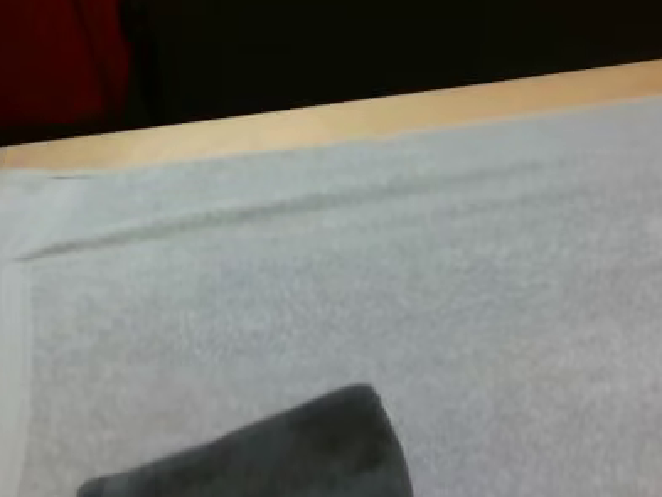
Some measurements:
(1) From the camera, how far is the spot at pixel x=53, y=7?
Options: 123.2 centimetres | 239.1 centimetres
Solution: 123.2 centimetres
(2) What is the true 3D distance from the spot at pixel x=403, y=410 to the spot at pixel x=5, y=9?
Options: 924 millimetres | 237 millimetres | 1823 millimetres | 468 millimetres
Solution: 924 millimetres
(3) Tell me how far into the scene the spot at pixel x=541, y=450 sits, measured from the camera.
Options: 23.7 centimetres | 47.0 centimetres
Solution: 47.0 centimetres
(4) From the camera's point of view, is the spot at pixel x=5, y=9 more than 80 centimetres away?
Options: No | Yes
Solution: Yes
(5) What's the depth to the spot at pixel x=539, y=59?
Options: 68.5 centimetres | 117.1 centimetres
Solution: 117.1 centimetres
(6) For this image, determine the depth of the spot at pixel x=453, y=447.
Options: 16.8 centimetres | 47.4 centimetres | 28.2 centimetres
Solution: 47.4 centimetres
